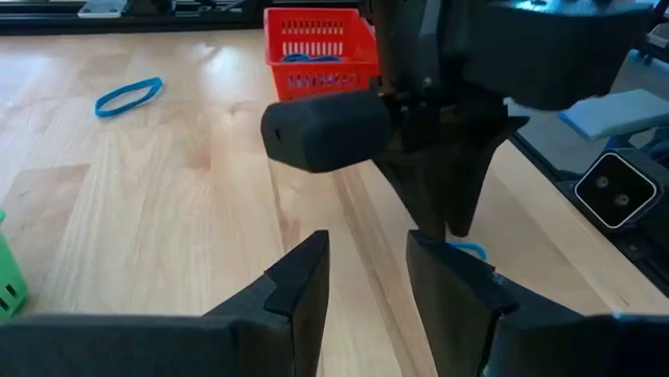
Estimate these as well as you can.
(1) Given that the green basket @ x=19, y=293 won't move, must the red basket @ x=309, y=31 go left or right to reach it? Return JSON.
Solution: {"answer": "left"}
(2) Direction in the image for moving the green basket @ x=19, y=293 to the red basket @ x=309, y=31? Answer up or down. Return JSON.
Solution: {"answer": "up"}
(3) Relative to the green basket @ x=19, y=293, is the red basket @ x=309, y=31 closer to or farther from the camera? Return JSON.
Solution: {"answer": "farther"}
